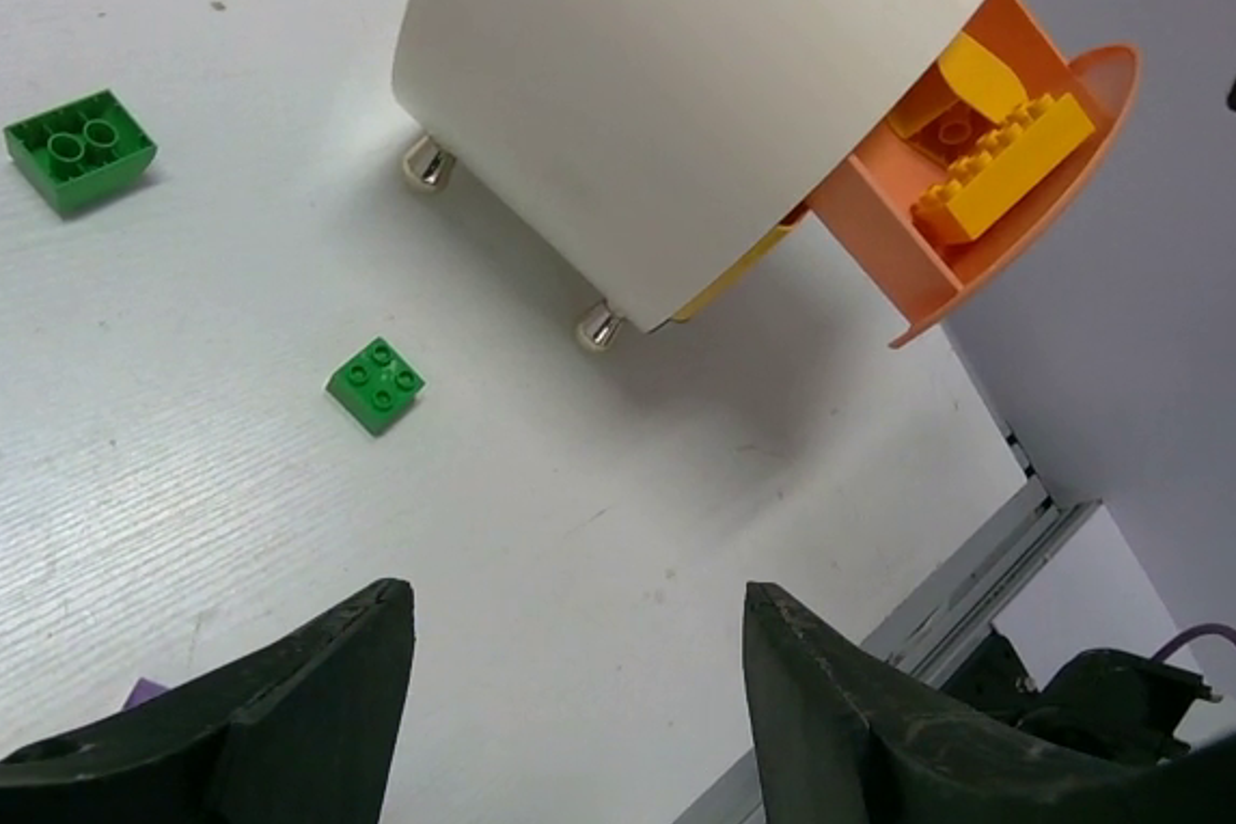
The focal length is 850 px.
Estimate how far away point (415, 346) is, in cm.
43.4
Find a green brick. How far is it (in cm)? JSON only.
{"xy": [83, 149], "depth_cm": 35.8}
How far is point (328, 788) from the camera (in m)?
0.11
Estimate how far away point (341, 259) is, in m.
0.43
